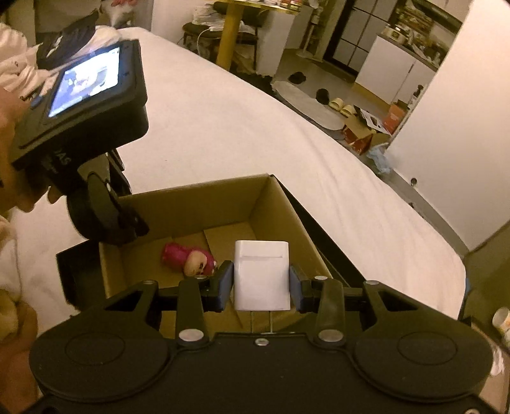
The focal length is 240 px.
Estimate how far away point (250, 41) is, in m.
1.269
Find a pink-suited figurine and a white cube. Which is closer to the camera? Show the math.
Pink-suited figurine: at (190, 260), depth ≈ 23.4 cm
White cube: at (261, 263), depth ≈ 12.7 cm
Comparison: 12.7 < 23.4
Closer to the camera: white cube
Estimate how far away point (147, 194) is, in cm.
20.1
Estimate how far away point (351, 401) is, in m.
0.033
